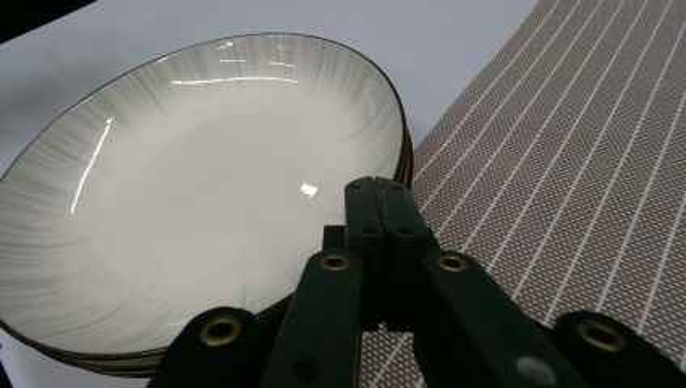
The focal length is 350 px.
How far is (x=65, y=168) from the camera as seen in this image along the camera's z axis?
18.6 cm

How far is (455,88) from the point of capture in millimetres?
221

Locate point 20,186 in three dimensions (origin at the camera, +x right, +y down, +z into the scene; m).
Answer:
(-0.158, -0.003, 0.171)

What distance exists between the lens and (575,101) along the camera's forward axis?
19.4cm

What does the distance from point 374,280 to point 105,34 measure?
42.6 cm

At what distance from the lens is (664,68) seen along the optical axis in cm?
19.9

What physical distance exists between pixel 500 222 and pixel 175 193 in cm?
16.7

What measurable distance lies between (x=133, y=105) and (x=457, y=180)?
186 mm

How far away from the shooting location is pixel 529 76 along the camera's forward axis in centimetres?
21.4

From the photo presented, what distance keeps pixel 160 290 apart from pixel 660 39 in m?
0.315

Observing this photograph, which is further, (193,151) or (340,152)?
(193,151)

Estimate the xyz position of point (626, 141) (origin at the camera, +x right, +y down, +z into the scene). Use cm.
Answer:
(14.0, -2.6, 17.1)

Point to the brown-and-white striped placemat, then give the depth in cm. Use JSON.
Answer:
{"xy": [567, 162], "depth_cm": 17.0}

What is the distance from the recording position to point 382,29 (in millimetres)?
280

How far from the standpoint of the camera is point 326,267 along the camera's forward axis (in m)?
0.070

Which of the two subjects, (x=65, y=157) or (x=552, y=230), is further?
(x=65, y=157)

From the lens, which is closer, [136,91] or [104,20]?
[136,91]

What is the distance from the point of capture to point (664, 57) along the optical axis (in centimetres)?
20.4
